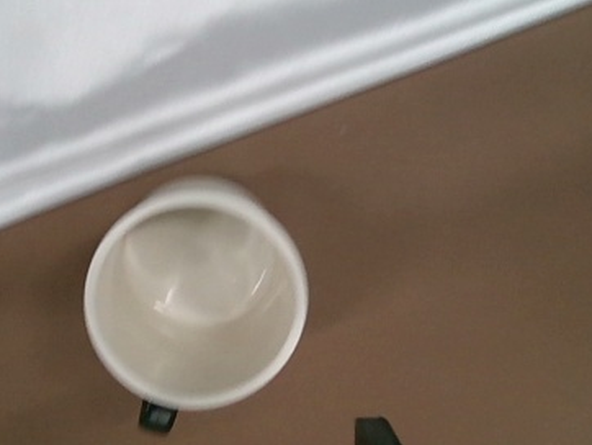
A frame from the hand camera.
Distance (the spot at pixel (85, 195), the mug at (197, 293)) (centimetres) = 8
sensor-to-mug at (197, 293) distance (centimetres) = 33
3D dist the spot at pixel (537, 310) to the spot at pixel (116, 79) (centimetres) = 27
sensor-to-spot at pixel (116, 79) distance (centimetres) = 32
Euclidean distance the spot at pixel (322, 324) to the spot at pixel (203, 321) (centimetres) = 7
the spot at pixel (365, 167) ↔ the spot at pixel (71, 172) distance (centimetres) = 16
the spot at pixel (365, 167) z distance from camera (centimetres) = 35
